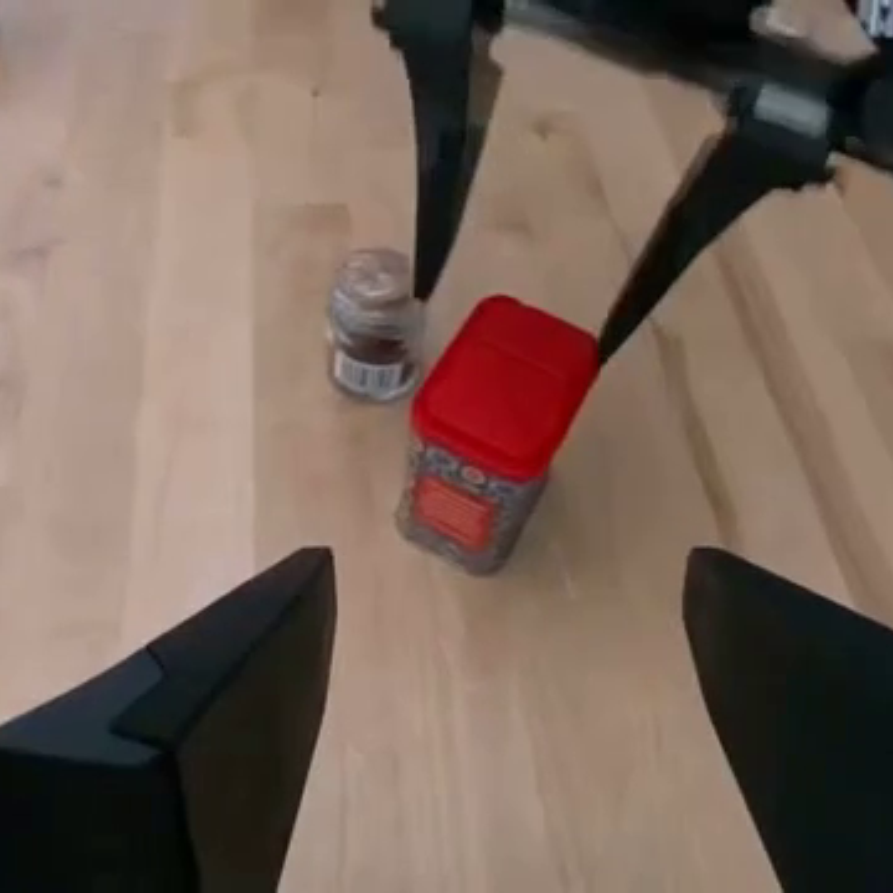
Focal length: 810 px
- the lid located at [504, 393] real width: 5cm
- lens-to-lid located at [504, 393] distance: 25cm
